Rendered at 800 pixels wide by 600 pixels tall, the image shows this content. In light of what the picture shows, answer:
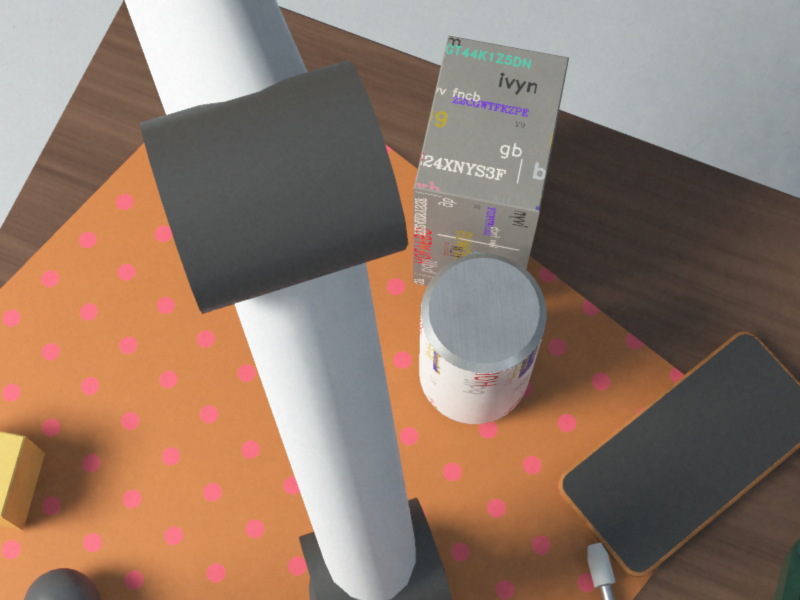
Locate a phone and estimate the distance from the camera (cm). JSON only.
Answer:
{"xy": [687, 454], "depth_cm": 83.4}

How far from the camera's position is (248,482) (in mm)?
838

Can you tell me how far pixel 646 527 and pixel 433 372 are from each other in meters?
0.159

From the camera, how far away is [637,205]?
2.934ft

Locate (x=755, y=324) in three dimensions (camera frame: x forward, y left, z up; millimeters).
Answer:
(869, -217, -15)

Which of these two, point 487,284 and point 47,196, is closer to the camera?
point 487,284

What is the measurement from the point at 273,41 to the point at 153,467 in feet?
1.525

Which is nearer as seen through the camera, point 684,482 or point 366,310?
point 366,310

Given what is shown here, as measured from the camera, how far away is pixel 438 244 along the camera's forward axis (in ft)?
2.637

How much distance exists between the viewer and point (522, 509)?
2.731 feet

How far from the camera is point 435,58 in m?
1.758

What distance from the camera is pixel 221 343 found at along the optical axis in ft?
2.840

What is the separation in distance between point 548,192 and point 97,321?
29.2 centimetres

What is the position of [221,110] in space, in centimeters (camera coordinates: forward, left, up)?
(40.1, 5.0, 5.3)

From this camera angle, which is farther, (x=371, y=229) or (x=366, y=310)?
(x=366, y=310)

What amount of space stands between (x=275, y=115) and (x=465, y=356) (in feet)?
1.164

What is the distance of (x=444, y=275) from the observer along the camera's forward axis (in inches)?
29.50

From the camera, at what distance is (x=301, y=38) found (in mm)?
933
